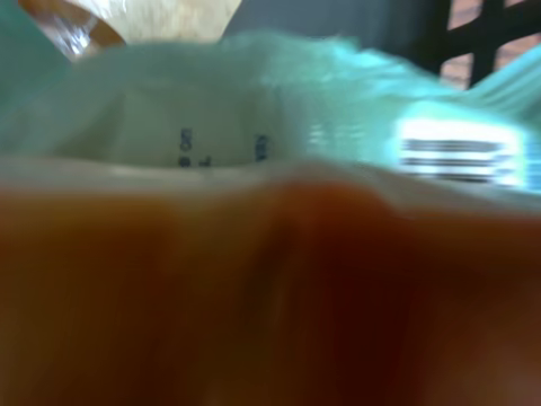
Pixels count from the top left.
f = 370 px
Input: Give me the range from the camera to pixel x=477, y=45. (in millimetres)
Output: About 113mm.
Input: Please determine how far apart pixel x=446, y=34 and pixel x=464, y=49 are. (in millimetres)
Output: It comes to 10mm.
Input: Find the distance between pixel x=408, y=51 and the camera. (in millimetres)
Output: 135mm, roughly.
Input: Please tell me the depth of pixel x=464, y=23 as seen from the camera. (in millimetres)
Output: 117mm from the camera.
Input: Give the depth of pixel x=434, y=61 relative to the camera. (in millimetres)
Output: It's 127mm away.
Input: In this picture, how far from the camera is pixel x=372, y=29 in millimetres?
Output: Roughly 136mm from the viewpoint.
